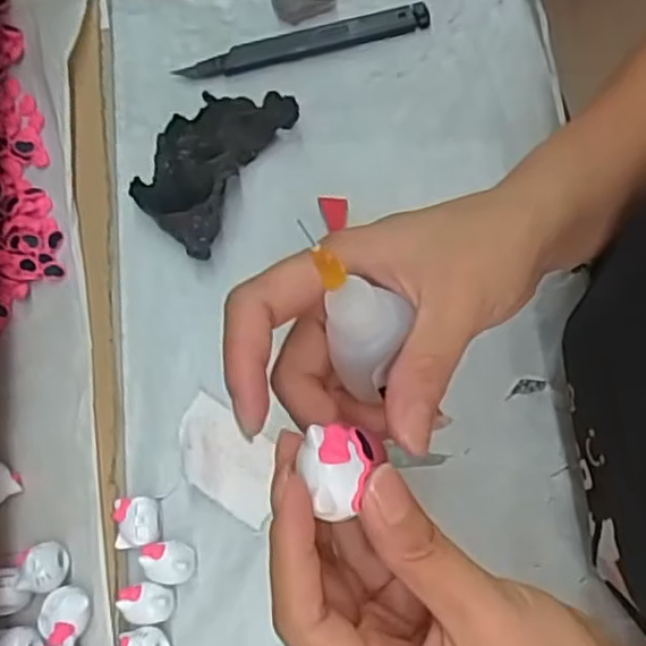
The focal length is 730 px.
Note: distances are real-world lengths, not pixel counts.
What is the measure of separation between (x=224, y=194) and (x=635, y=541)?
27.3 cm

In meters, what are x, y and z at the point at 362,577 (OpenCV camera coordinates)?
(0.013, 0.084, 0.235)

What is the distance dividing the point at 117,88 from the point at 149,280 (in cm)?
12.4

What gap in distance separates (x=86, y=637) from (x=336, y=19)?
365 mm

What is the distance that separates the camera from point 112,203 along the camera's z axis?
0.422 meters

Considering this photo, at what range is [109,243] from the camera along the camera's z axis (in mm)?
409

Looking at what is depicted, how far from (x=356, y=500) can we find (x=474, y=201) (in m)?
0.112

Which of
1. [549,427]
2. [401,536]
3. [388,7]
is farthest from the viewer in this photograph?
[388,7]

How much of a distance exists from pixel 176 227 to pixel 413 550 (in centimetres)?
26.7

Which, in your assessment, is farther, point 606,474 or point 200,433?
point 200,433

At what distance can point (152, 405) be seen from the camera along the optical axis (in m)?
0.396

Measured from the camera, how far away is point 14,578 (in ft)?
1.115

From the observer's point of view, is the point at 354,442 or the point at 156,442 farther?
the point at 156,442

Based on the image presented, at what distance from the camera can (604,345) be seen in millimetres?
287

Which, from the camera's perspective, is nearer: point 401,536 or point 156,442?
point 401,536

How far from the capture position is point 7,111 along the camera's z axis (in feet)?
1.415

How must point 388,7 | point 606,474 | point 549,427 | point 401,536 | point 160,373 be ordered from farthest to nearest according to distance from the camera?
point 388,7
point 160,373
point 549,427
point 606,474
point 401,536

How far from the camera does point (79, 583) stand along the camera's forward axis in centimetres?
35.0

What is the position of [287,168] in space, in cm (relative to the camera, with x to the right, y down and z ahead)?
(-1.9, -8.5, 42.0)

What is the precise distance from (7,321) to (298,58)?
0.730 ft

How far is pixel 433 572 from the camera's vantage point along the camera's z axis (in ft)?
0.630

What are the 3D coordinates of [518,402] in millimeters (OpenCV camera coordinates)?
(101, 42, 371)

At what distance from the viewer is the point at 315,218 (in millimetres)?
416
